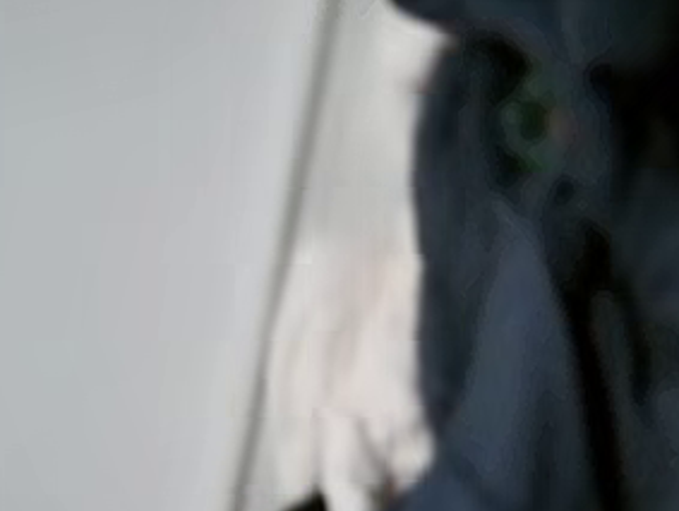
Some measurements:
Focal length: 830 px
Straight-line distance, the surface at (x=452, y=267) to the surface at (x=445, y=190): 8 centimeters.
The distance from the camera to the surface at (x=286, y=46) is 102 centimeters.
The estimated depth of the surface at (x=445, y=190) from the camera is 83 centimeters.
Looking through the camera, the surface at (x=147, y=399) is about 108 centimeters away.
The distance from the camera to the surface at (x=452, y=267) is 82 centimeters.
